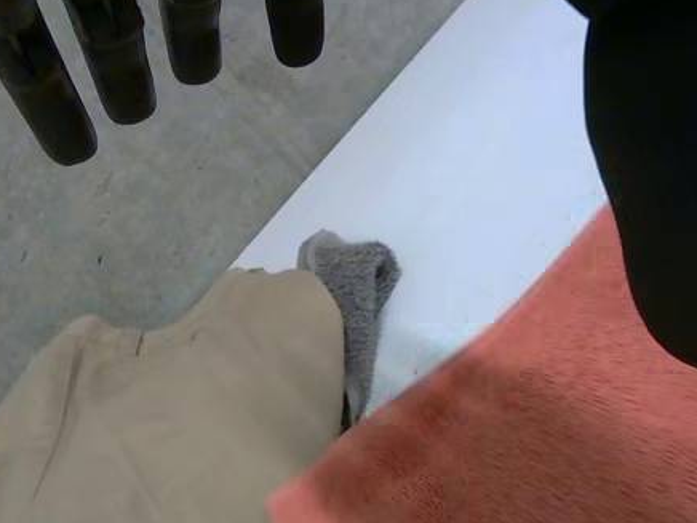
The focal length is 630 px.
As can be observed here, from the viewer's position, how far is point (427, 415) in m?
0.26

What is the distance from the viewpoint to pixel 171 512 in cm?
26.1

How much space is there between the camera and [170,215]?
0.61 m

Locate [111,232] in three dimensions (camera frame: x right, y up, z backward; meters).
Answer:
(-0.226, 0.027, -0.588)

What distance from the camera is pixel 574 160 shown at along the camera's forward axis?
34.8 centimetres

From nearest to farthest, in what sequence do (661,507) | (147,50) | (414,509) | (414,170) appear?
(661,507) < (414,509) < (414,170) < (147,50)

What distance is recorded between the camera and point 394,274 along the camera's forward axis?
382 millimetres

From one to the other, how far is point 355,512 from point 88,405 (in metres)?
0.18

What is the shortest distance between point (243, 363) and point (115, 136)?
353 mm

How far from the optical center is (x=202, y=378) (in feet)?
1.02

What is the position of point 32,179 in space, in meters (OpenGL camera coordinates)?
(-0.283, 0.073, -0.552)

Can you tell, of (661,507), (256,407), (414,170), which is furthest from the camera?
(414,170)

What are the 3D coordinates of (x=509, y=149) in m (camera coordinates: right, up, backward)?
(0.100, 0.070, -0.405)

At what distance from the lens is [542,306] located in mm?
281

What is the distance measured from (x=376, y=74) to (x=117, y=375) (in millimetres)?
437

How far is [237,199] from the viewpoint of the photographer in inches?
25.17

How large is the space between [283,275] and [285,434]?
0.12m

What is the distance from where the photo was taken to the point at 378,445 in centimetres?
25.2

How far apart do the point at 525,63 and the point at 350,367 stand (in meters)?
0.28

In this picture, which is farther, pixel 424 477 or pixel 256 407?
pixel 256 407

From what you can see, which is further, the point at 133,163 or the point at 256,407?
the point at 133,163

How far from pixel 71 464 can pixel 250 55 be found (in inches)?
17.74

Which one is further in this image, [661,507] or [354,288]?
[354,288]
